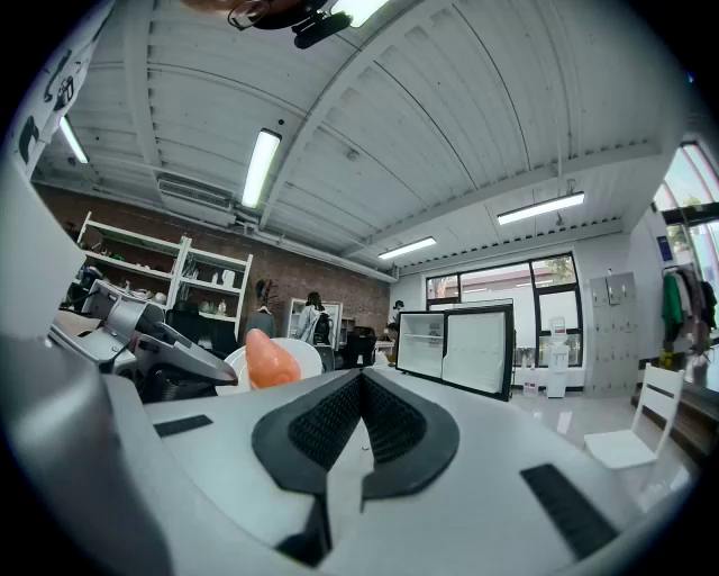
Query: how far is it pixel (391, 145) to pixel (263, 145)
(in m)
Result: 1.262 m
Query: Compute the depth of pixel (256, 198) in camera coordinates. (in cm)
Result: 181.3 cm
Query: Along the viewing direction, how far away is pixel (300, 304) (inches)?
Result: 118.0 in
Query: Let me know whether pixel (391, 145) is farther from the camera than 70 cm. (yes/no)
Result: yes
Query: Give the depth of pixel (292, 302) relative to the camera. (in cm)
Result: 287.1 cm
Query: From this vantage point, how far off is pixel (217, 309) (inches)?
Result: 82.1 in
